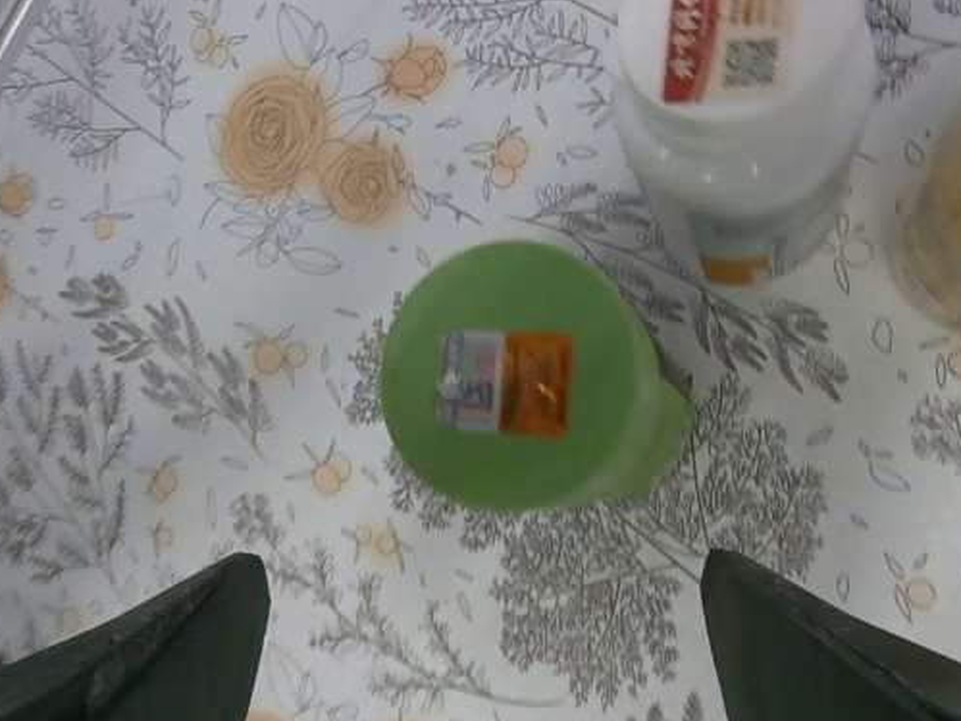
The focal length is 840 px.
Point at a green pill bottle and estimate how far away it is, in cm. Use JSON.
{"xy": [538, 417], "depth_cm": 14.7}
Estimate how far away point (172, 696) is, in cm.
10.7
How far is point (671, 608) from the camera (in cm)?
24.4
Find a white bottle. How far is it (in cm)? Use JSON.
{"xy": [736, 153], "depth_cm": 14.8}
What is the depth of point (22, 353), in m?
0.32
